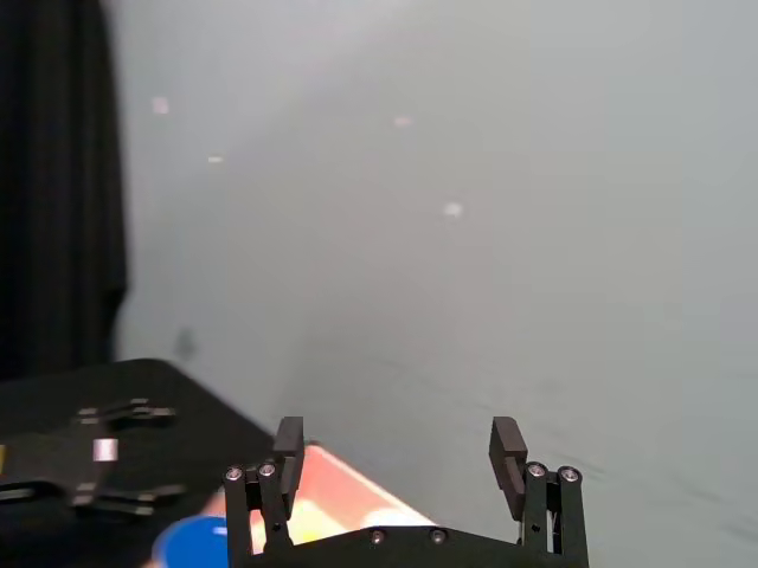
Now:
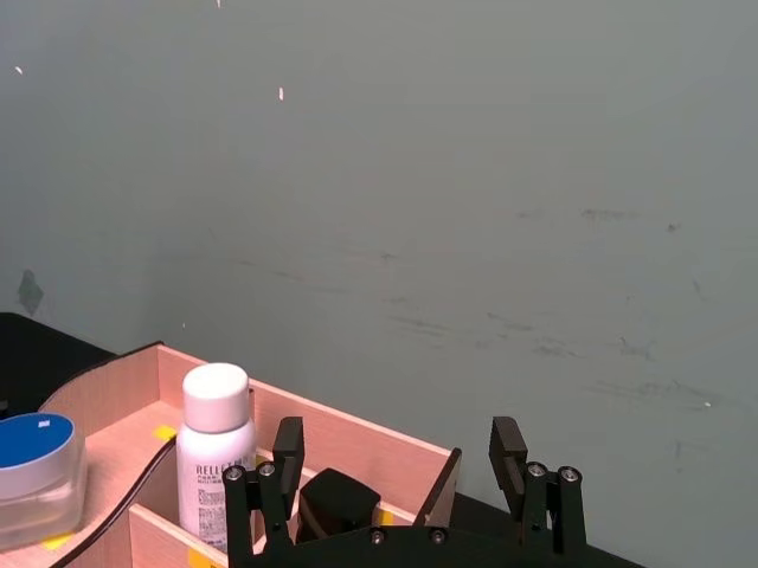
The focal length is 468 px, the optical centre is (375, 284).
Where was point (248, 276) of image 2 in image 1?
[393, 374]
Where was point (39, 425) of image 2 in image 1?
[215, 531]
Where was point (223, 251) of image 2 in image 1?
[371, 346]
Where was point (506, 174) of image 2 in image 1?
[703, 325]
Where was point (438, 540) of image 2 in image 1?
on the gripper
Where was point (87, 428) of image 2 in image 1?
hidden
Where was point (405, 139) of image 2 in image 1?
[584, 270]
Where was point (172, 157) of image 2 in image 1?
[336, 251]
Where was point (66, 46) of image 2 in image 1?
[258, 144]
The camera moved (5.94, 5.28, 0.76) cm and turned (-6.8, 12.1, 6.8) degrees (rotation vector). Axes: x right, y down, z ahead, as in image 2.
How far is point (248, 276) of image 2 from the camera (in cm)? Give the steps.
Same point in image 1: (393, 374)
Lens distortion: small
Without the rotation = (393, 374) rotated by (6.8, -12.1, -6.8) degrees = (301, 321)
Parallax in x = 301 - 248 = 53 px
Pixels from centre = 301 - 375 = -74 px
Depth = (focal length * move right - pixels from centre * move ahead) / parallax = (468 * 5.94 - (-74) * 0.76) / 53 = (2779.92 - (-56.24)) / 53 = 2836.16 / 53 = 53.5 cm
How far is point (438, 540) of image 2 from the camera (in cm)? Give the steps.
Same point in image 1: it moves with the camera, so can't triangulate
Estimated depth: about 10.6 cm
